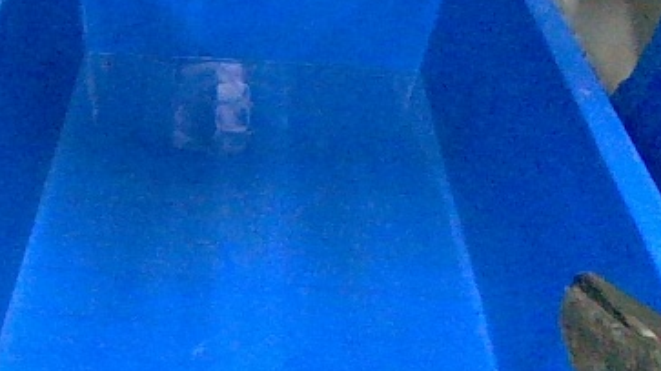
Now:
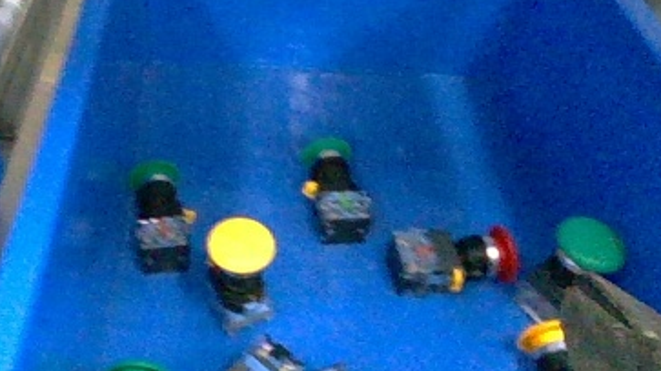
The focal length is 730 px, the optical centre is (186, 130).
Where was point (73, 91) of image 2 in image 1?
moved
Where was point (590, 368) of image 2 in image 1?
on the gripper
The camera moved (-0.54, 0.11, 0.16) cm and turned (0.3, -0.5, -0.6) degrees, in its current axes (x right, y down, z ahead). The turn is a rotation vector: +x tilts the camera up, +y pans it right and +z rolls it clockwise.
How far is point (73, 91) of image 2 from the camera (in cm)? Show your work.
In image 1: it moved, so can't triangulate
Depth ≈ 38.9 cm
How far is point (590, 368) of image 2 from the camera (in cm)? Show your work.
In image 1: it moves with the camera, so can't triangulate
Depth ≈ 9.2 cm
